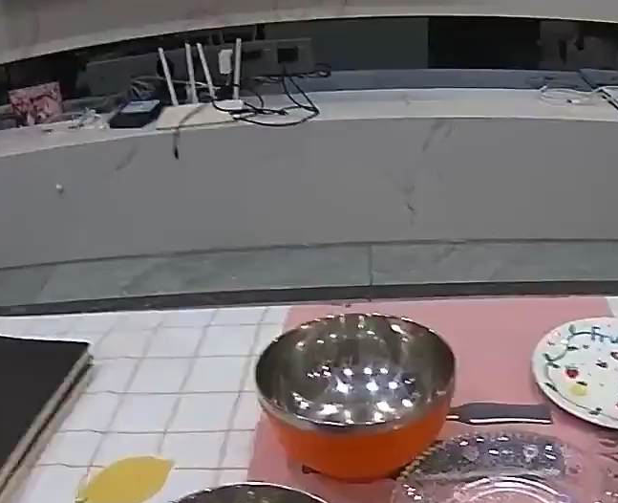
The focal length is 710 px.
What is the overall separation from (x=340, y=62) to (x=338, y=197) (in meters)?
0.39

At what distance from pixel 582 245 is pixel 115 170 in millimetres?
1095

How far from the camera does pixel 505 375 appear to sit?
527 mm

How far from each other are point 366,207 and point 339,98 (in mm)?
284

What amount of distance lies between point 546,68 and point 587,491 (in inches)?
60.03

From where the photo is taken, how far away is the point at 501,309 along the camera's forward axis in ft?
2.01

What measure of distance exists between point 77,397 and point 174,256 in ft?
3.72

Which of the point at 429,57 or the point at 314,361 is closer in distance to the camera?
the point at 314,361

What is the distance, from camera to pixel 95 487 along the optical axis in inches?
18.12

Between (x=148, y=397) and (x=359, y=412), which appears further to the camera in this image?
(x=148, y=397)

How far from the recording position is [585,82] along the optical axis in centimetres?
172.2

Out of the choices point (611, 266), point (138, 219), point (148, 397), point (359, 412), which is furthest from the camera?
point (138, 219)

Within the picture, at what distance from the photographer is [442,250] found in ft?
5.22

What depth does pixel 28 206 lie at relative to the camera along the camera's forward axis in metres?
1.66

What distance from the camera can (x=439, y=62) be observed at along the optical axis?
1.75m

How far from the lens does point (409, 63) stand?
5.760 feet

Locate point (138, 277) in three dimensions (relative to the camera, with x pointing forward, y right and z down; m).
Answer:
(1.606, -0.393, 0.051)

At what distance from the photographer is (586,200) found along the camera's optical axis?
154.2cm

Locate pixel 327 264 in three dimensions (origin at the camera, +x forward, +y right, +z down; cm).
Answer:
(157.2, 4.0, 2.8)

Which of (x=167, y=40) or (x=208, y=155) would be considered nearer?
(x=208, y=155)

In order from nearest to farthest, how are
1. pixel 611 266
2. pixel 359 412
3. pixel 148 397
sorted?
1. pixel 359 412
2. pixel 148 397
3. pixel 611 266

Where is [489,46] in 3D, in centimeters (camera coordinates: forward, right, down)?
(171.8, 43.8, -53.1)

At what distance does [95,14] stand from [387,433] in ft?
5.26
